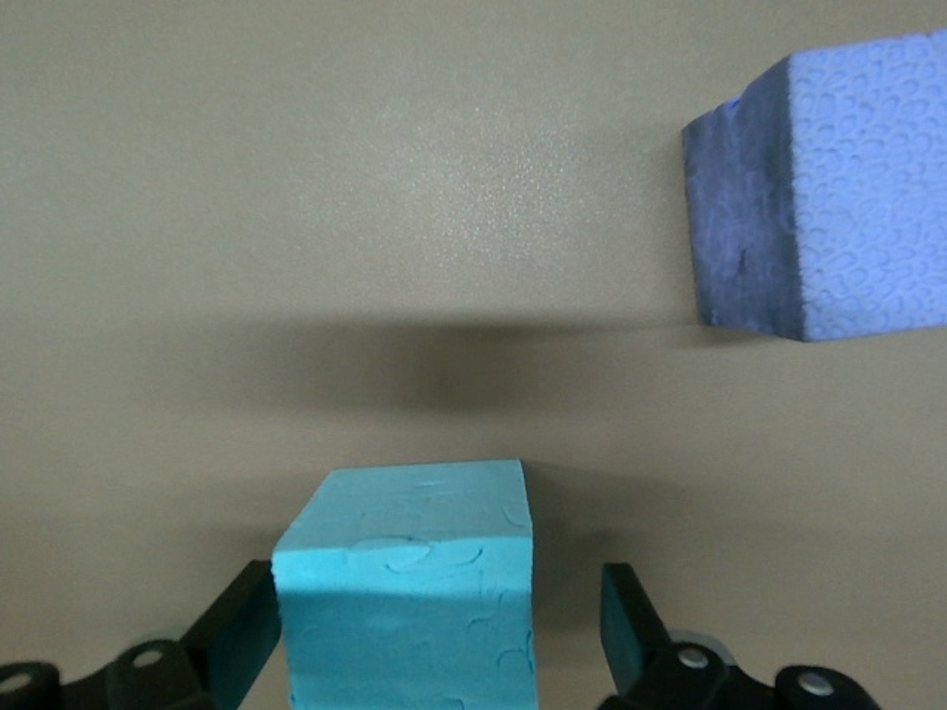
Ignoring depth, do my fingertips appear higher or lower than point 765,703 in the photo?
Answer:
higher
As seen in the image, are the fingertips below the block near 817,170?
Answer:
yes
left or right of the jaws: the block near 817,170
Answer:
right
